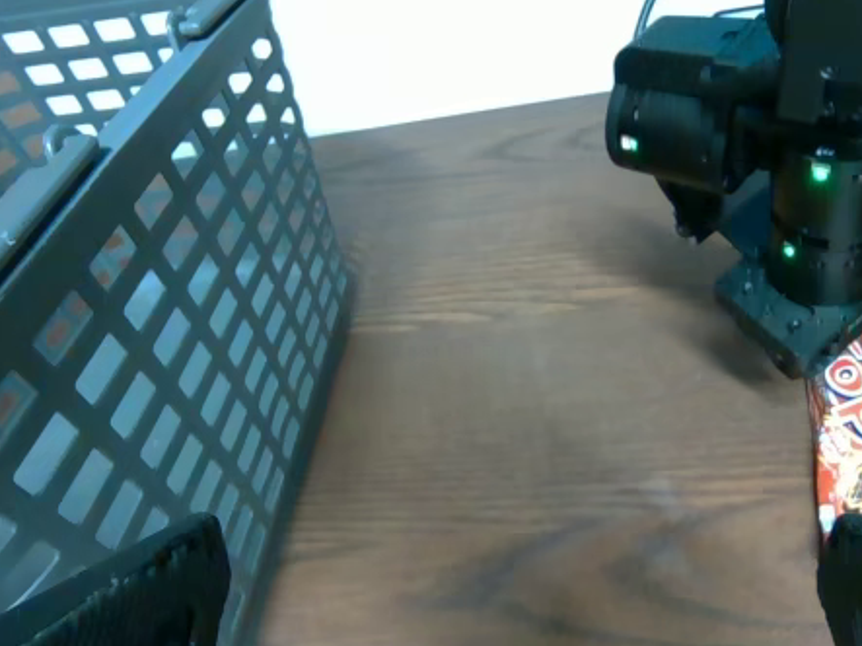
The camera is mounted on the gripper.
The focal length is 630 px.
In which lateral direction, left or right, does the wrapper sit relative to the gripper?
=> right
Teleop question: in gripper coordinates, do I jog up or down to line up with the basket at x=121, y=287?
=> down
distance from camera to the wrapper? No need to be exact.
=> 35 centimeters
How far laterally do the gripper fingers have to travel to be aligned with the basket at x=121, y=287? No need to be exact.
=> 15 centimeters left
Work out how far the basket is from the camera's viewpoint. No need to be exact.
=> 24 centimeters
